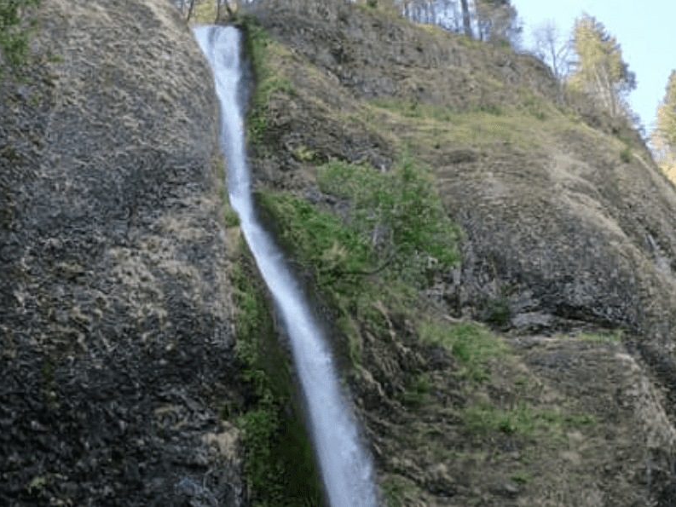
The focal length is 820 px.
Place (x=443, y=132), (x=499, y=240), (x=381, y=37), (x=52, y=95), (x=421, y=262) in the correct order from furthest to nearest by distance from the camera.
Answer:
(x=381, y=37) → (x=443, y=132) → (x=499, y=240) → (x=421, y=262) → (x=52, y=95)

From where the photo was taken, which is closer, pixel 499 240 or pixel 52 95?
pixel 52 95

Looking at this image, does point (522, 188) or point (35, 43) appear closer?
point (35, 43)

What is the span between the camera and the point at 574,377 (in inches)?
739

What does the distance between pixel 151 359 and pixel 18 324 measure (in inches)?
74.6

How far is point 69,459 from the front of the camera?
10167 millimetres

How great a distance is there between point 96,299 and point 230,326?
6.86 ft

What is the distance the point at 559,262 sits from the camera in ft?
72.8

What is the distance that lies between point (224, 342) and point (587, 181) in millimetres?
17735

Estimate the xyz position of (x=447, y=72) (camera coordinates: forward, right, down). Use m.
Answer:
(34.17, 4.53, -7.50)

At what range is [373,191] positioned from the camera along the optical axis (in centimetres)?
1763

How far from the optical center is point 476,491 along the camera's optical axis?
15.1 metres

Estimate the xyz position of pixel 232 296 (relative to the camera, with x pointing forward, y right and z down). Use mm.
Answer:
(13336, -1725, 695)

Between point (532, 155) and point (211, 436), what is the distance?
61.2ft

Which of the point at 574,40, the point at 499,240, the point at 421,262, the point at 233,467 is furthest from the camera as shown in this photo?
the point at 574,40

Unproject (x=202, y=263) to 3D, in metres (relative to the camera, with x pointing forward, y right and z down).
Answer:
(13.53, -2.25, 0.17)

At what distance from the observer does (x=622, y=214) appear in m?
25.8

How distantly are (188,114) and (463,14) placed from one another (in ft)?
103

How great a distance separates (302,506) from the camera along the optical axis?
11981mm

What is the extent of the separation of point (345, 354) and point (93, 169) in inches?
229

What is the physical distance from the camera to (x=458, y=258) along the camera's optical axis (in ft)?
57.6

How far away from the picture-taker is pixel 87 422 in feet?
34.8

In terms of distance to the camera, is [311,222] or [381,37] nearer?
[311,222]
